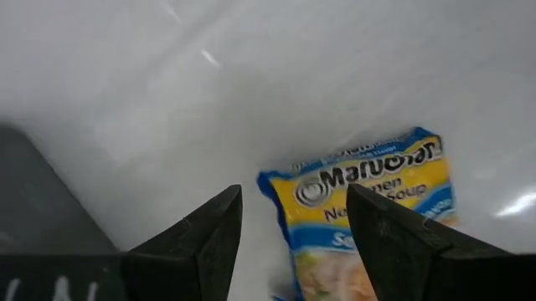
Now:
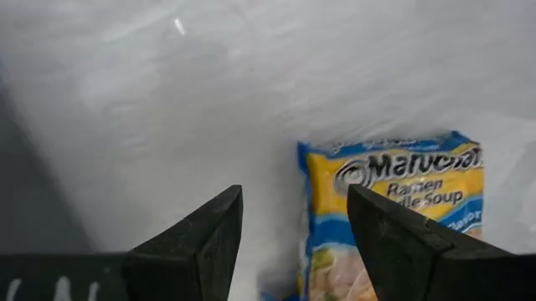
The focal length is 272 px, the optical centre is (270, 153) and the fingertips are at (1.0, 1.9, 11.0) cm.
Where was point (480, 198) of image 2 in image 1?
[447, 187]
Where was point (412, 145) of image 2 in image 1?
[369, 152]
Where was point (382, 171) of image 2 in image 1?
[336, 182]
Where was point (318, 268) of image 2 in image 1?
[303, 269]
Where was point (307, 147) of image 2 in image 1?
[268, 174]
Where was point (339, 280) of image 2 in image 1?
[325, 278]
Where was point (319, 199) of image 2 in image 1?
[286, 213]
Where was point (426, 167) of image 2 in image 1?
[379, 170]
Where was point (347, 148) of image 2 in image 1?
[307, 167]
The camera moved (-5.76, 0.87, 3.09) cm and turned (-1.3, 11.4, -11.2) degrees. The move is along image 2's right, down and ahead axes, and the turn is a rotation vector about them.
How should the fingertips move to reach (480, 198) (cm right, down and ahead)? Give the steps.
In image 1: (447, 187)
Lens distortion: small
With the camera's turn undone = (447, 187) rotated by (1.3, -11.4, 11.2) degrees = (370, 203)
Shift in x = 370 - 480 = -110 px
Pixels from centre = 370 - 270 = 100 px
Depth = (focal length · move right - pixels from centre · move ahead) / shift = (272 · (-5.76) - 100 · 3.09) / (-110) = (-1566.72 - 309) / (-110) = -1875.72 / (-110) = 17.1 cm
Right of the camera ≈ 13.4 cm
Down from the camera ≈ 2.9 cm
Offset = (right, down, depth) - fingertips = (13.4, 2.9, 17.1) - (1.0, 1.9, 11.0) = (12.4, 1.0, 6.1) cm
Is that point where the fingertips would close? no
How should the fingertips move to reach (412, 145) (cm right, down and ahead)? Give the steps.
In image 1: (369, 152)
Lens distortion: small
With the camera's turn undone = (369, 152) rotated by (1.3, -11.4, 11.2) degrees = (310, 159)
Shift in x = 310 - 412 = -102 px
Pixels from centre = 310 - 270 = 40 px
Depth = (focal length · move right - pixels from centre · move ahead) / shift = (272 · (-5.76) - 40 · 3.09) / (-102) = (-1566.72 - 123.6) / (-102) = -1690.32 / (-102) = 16.6 cm
Right of the camera ≈ 8.8 cm
Down from the camera ≈ -0.4 cm
Offset = (right, down, depth) - fingertips = (8.8, -0.4, 16.6) - (1.0, 1.9, 11.0) = (7.8, -2.3, 5.6) cm
Is that point where the fingertips would close? no
